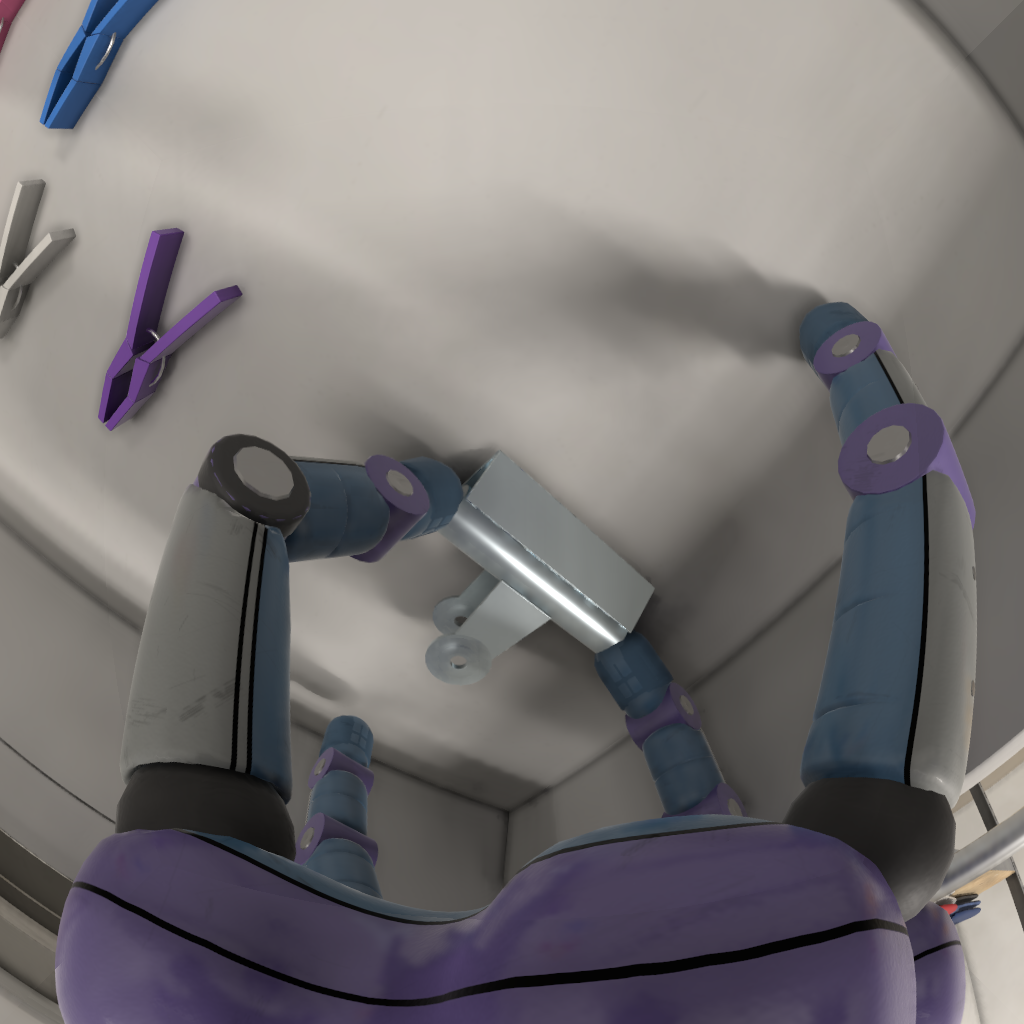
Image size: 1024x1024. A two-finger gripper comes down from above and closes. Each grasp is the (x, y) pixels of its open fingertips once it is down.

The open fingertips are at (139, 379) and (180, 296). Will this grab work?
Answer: No

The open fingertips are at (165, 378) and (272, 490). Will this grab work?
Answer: No

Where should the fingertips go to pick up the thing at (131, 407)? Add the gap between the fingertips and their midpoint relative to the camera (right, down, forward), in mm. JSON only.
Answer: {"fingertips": [[122, 307], [194, 383]], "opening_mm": 42, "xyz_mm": [-122, -57, 142]}

